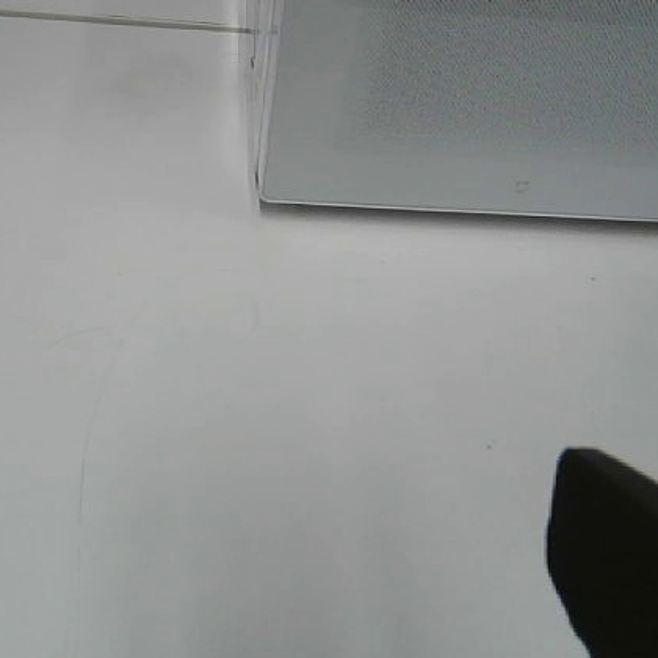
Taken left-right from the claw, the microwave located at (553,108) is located 190 mm right.
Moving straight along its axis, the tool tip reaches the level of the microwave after 391 mm.
